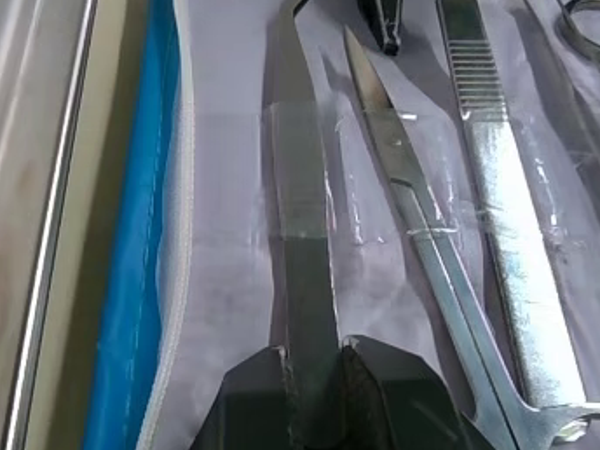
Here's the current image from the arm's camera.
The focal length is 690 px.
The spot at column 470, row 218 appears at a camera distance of 0.126 m.
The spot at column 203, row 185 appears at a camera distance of 0.125 m.
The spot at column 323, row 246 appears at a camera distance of 0.118 m.
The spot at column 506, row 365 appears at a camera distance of 0.109 m.
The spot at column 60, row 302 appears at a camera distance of 0.115 m.
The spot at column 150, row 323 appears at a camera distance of 0.106 m.
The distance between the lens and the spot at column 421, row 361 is 0.088 m.
